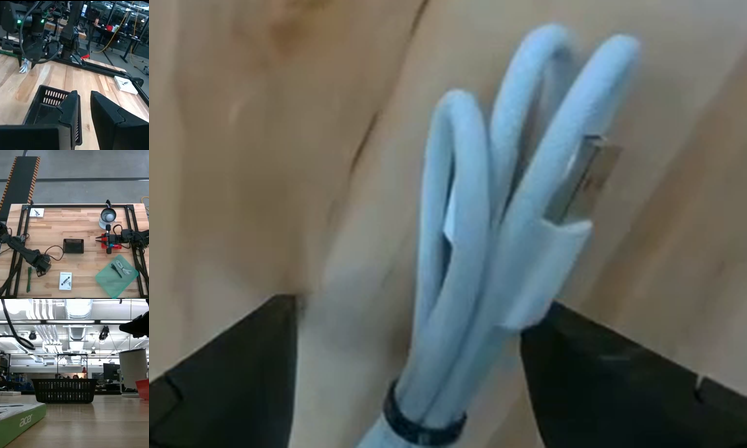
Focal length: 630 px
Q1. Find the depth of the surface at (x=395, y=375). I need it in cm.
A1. approx. 11.1 cm

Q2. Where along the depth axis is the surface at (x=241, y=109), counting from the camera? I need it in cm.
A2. approx. 8.7 cm

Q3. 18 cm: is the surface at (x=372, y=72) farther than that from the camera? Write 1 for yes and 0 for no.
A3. 0

